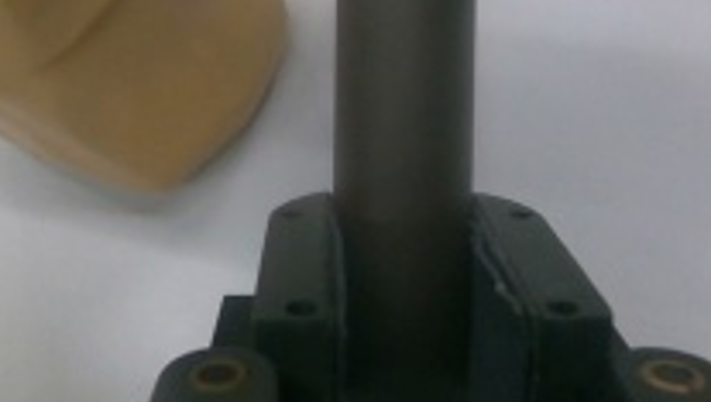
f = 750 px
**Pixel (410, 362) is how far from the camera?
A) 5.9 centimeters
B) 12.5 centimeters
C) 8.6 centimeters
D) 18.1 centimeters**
C

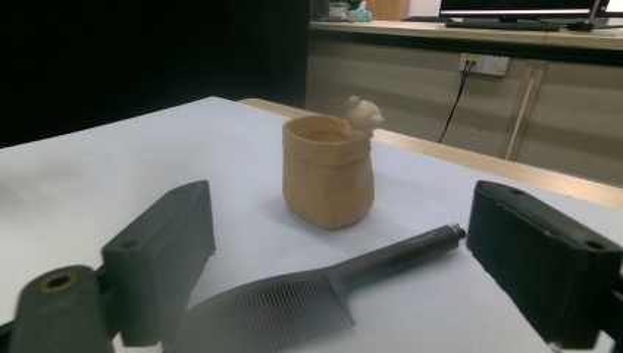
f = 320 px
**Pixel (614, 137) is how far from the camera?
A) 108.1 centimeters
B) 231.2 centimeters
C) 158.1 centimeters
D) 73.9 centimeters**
A

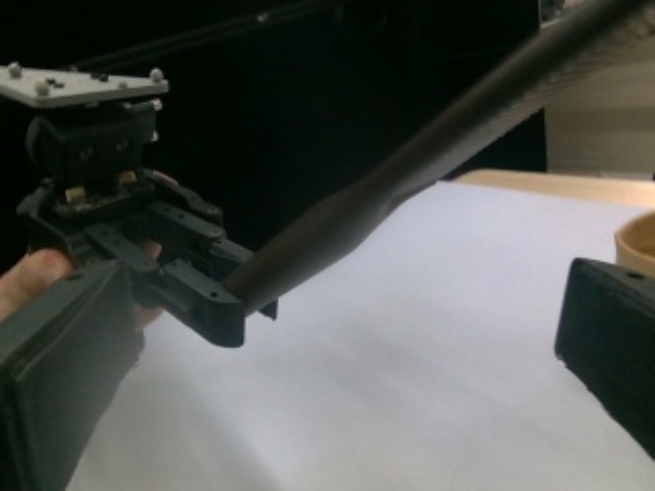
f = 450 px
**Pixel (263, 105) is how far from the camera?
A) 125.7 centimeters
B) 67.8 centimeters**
A

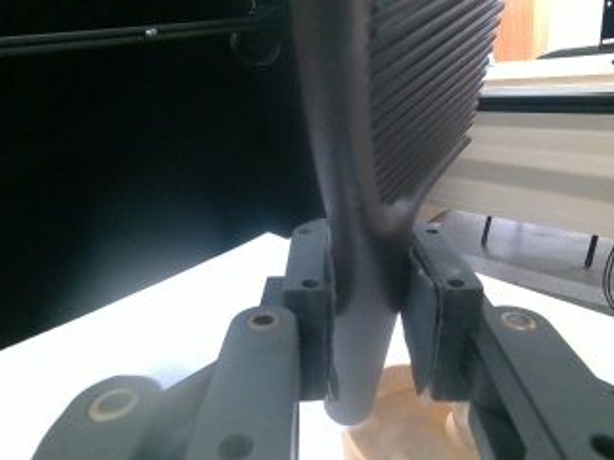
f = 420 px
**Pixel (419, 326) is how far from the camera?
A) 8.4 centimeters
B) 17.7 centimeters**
A

